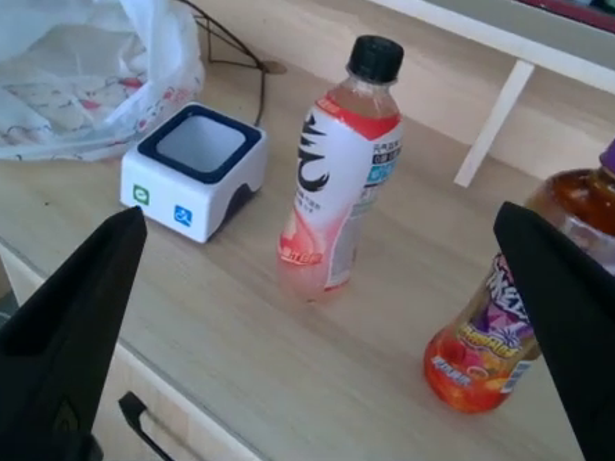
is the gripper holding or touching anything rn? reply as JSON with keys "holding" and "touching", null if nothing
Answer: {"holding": null, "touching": null}
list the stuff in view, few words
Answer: two drink bottles, white scanner box, plastic bag, black cable, gripper fingers
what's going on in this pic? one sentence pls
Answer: A wrist-camera view of an open black gripper over a light wood counter with two drink bottles, a white payment scanner box and a plastic bag on it.
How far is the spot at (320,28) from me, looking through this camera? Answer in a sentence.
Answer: I'd say 667 millimetres.
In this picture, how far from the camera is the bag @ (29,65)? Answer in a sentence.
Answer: It's about 567 millimetres away.
